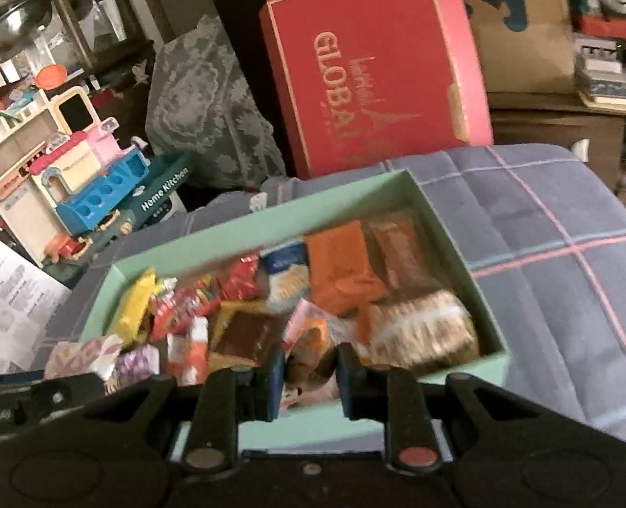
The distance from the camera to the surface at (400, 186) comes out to 0.380 m.
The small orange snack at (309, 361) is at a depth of 0.140 m.
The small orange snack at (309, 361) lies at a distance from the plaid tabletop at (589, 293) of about 0.268 m.
